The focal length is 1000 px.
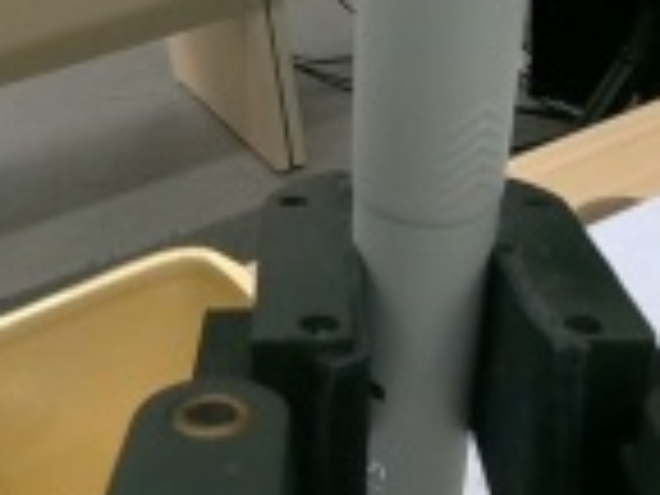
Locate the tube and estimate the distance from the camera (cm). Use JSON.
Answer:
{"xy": [446, 71], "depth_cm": 7.8}

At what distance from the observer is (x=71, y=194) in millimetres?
1934

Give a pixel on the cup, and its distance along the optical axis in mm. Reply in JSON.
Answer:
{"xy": [43, 405], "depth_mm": 268}

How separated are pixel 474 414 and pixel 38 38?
62.12 inches

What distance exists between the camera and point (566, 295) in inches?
3.21

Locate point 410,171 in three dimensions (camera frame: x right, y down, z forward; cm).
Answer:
(0.7, -0.6, 8.4)

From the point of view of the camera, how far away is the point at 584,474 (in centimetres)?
7.7

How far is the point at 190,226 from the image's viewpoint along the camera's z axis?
5.858 feet

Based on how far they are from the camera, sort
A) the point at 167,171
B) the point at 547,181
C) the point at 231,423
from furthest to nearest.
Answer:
the point at 167,171 > the point at 547,181 > the point at 231,423

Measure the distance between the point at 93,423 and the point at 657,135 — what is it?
386 mm

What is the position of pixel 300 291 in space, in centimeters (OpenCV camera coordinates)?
(-0.3, 0.4, 8.4)

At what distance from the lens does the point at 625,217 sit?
17.85 inches

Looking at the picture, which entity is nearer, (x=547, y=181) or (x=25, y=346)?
(x=25, y=346)

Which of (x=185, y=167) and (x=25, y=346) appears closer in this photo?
(x=25, y=346)

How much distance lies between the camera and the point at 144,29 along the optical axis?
1.640m

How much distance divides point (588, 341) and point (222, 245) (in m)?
1.664

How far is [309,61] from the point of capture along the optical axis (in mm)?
2180

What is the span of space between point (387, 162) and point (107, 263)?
1.677 meters

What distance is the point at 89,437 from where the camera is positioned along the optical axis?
0.912ft
